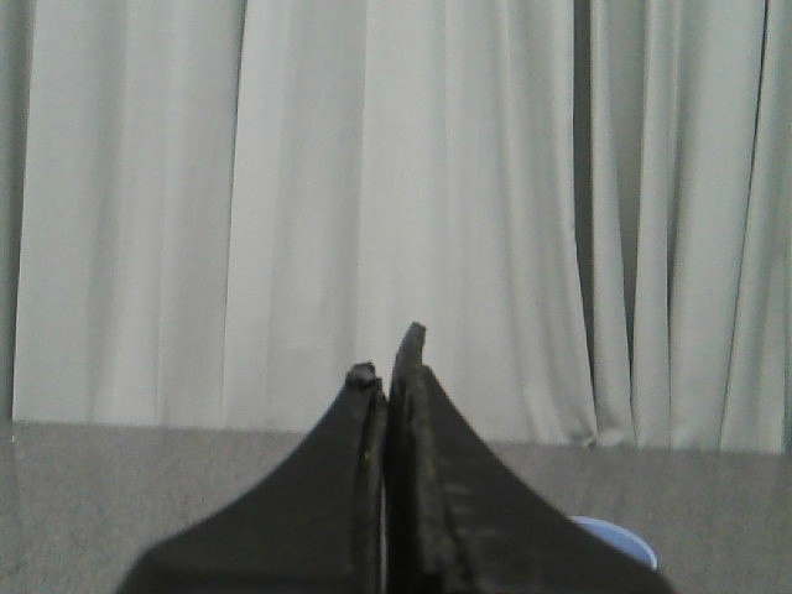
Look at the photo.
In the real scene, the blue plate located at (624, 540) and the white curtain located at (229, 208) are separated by 62.2 centimetres, point to point.
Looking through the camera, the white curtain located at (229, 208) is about 83.4 centimetres away.
